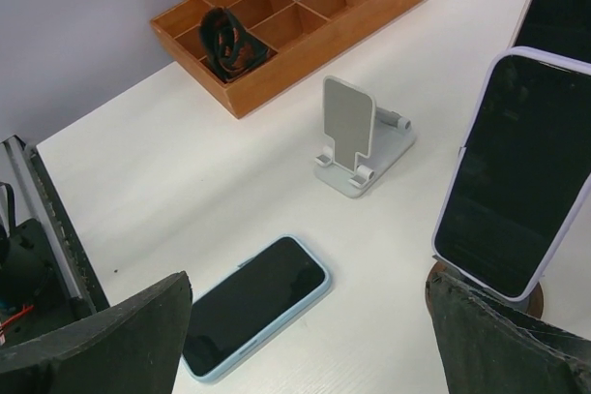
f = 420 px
What is the depth of the small grey folding phone stand near (356, 136) relative to the lilac case near (537, 172), as seen from the camera: farther or closer?
Answer: Farther
in the frame, does the lilac case near (537, 172) sit left or right of the small grey folding phone stand near (356, 136)?
Answer: Right
Is the 1.8 in opening of the gripper wide enough for the lilac case near (537, 172)? Reply YES or NO.
Answer: NO
